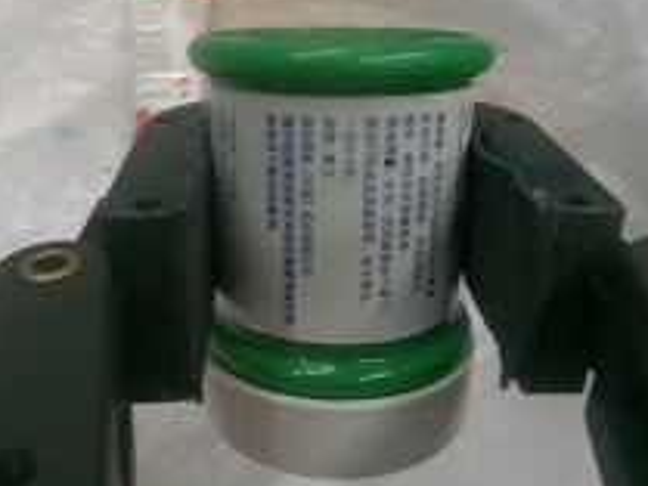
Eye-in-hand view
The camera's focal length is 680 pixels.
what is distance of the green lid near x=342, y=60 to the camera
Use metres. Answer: Around 0.082 metres.
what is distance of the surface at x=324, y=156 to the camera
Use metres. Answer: Around 0.087 metres.
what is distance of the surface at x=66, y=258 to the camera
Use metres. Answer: Around 0.077 metres.
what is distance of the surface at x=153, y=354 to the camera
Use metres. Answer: Around 0.083 metres.
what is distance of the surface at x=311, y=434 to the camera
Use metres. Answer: Around 0.094 metres.
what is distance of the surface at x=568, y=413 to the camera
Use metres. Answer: Around 0.185 metres.
